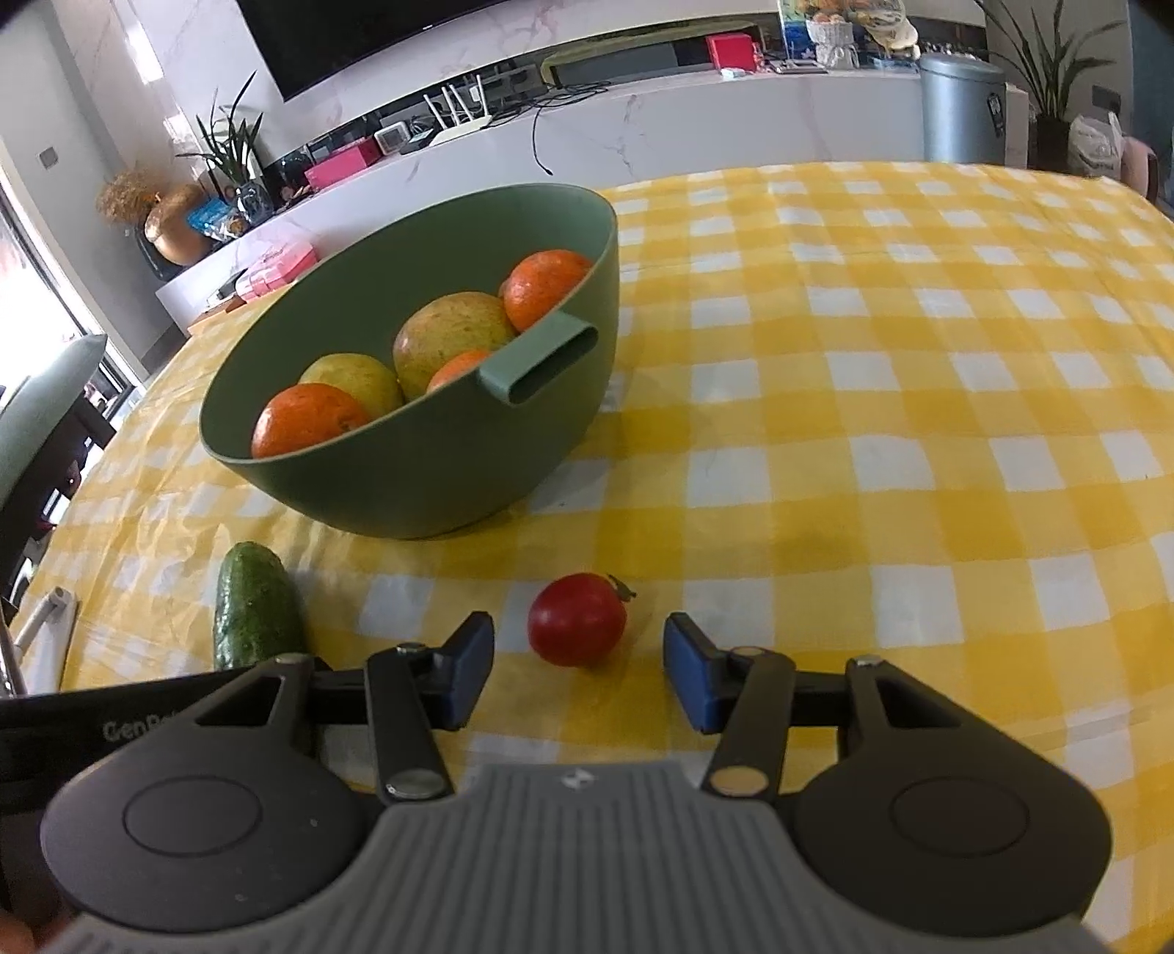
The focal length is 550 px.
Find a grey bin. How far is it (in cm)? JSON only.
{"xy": [961, 111], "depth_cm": 85.5}
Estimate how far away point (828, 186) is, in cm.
34.0
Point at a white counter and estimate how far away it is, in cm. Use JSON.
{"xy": [660, 125], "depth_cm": 127.4}
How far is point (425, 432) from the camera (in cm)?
15.1
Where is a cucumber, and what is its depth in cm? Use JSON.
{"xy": [253, 605], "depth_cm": 18.0}
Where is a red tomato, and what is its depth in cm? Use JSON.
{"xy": [577, 619], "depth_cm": 15.7}
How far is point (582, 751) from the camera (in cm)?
15.1
